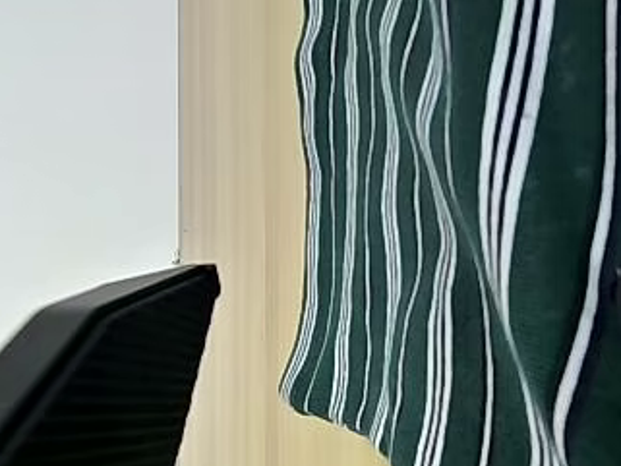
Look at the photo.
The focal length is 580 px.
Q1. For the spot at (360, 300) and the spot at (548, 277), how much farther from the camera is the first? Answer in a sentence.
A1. The spot at (360, 300) is farther by 11.2 cm.

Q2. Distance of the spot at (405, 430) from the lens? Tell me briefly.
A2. Looks like 17.2 cm.

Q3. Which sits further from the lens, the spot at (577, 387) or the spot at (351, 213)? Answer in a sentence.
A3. I'd go with the spot at (351, 213).

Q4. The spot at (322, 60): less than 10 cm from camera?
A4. no

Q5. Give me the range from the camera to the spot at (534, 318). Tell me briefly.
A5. About 9.9 cm from the camera.

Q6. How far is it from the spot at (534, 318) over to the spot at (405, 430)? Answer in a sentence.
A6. It's about 8.5 cm.

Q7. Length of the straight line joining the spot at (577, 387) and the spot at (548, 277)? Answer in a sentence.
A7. That's roughly 1.9 cm.

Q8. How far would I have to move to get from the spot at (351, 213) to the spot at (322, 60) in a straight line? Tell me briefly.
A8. 7.3 cm

